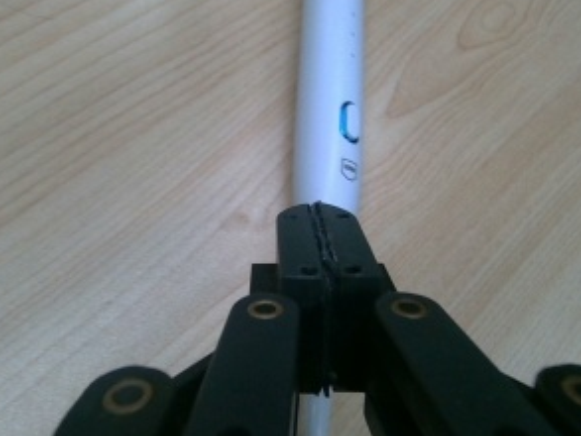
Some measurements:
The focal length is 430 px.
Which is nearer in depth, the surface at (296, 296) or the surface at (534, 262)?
surface at (296, 296)
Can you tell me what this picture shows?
A gripper is positioned over a slim white plastic handle, which looks like an electric toothbrush, lying on a light wood-grain surface.
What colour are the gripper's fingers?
Black
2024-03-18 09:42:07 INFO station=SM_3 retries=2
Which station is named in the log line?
SM_3
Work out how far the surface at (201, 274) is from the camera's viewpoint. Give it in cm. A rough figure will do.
14
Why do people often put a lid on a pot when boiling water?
A lid traps heat and steam, so the water boils faster and uses less energy.
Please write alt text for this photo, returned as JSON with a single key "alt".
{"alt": "A gripper over a slim white handle with a button, on a pale wood-grain surface"}
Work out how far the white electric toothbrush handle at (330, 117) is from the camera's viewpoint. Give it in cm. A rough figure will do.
15
